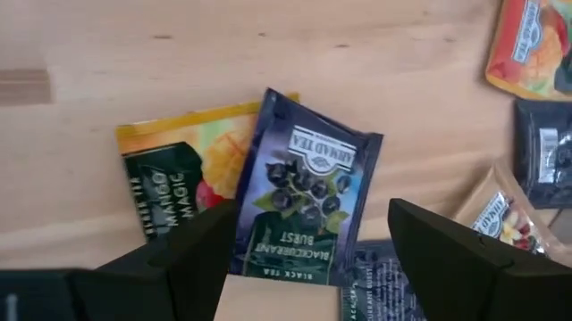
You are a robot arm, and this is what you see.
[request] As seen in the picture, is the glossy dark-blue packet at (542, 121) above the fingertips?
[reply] Yes.
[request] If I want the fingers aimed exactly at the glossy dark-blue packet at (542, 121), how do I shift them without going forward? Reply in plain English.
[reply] 14.1 cm right and 2.0 cm up.
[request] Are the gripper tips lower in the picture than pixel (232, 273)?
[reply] No.
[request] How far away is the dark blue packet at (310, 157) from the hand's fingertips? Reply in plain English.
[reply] The dark blue packet at (310, 157) is 3.0 cm away.
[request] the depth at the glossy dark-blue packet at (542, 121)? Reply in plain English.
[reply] Looks like 17.0 cm.
